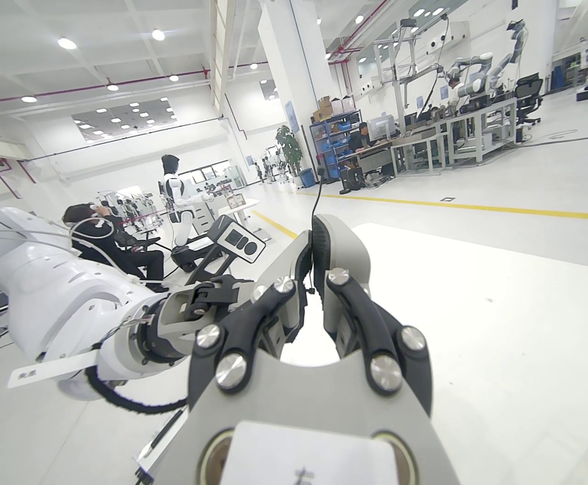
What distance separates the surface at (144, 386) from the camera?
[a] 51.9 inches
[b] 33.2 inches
[a] 51.9 inches
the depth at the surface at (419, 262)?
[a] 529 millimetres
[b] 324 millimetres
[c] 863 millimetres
[a] 529 millimetres
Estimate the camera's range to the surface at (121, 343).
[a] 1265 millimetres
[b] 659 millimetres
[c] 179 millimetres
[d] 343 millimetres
[c] 179 millimetres
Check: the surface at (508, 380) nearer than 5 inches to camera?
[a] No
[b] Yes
[a] No
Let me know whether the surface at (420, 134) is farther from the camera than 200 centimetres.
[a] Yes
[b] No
[a] Yes
